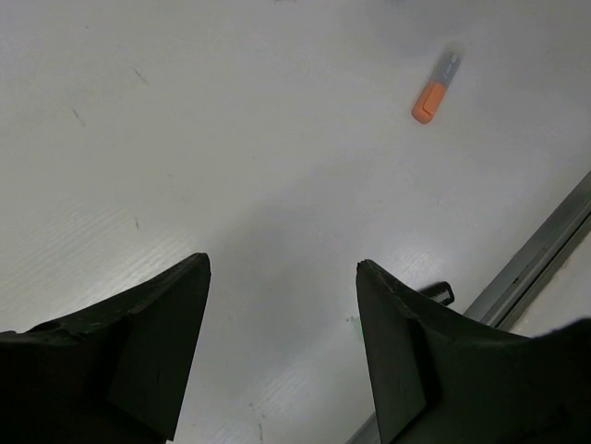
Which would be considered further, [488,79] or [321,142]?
[488,79]

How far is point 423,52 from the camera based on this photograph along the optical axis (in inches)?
16.77

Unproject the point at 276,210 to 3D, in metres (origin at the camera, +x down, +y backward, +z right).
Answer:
(-0.014, -0.343, -0.018)

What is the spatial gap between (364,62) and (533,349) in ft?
1.342

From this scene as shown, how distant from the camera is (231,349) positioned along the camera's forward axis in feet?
1.024

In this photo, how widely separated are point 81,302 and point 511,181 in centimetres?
47.1

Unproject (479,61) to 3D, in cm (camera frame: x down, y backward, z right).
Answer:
(-20.6, -45.1, 23.2)

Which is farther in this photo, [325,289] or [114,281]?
[325,289]

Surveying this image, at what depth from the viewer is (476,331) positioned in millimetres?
74

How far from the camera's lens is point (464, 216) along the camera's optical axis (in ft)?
1.339

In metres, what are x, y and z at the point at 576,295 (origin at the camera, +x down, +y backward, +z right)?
(0.084, -0.432, 0.339)

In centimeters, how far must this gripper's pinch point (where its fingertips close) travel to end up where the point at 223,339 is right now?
19.0

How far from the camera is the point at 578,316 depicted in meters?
0.428

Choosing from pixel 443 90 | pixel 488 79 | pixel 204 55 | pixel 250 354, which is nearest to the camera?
pixel 250 354

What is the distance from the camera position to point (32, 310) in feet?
0.897

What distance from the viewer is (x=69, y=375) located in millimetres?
61

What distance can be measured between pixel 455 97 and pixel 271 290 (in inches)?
12.48

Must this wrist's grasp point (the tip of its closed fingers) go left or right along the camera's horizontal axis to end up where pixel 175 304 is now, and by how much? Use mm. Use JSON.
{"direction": "left", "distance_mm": 31}

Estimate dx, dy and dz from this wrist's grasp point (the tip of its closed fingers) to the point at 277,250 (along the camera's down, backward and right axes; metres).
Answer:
(0.006, -0.188, -0.011)

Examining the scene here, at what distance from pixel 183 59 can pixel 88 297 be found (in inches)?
8.92

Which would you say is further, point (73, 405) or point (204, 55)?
point (204, 55)

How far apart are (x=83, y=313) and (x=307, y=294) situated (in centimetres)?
26.3

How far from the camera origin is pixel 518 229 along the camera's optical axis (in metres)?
0.430

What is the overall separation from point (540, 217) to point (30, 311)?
53.7 centimetres

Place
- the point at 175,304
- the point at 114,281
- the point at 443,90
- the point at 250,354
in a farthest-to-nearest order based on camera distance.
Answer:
the point at 443,90 → the point at 250,354 → the point at 114,281 → the point at 175,304

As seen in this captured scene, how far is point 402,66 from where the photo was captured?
1.357 ft

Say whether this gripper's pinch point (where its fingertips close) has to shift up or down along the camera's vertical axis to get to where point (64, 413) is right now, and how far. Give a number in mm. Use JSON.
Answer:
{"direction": "down", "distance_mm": 17}
